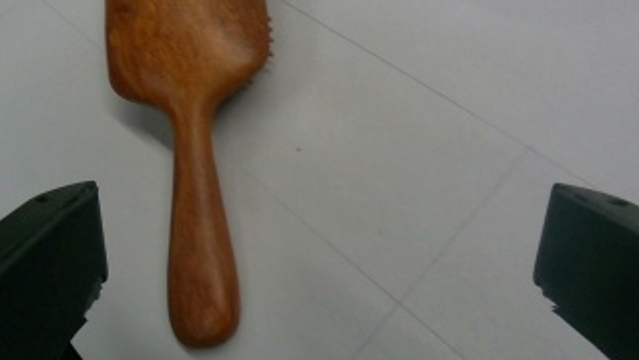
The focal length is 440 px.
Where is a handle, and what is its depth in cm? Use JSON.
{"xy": [203, 300], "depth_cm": 17.4}
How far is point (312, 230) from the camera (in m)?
0.197
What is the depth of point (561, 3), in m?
0.226
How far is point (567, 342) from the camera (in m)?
0.164
